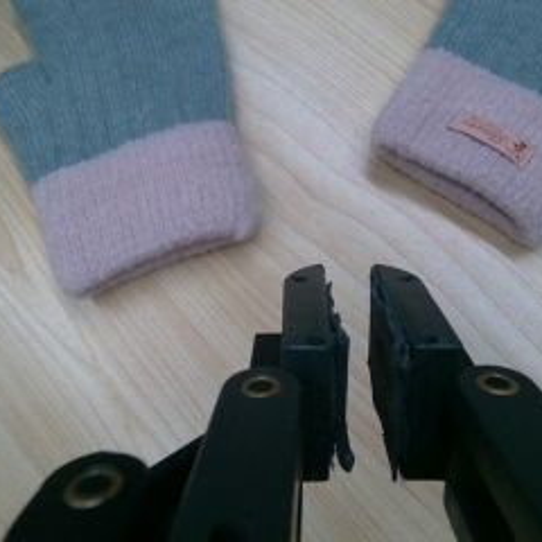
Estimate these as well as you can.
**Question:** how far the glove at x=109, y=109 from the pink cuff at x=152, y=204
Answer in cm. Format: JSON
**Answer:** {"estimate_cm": 5.1}

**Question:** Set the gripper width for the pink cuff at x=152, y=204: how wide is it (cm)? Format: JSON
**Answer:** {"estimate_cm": 5.1}

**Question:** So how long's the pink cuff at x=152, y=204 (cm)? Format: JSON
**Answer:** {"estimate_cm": 7.9}

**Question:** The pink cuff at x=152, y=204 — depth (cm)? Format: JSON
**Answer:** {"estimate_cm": 18.4}

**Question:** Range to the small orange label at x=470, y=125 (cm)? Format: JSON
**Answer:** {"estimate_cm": 18.8}

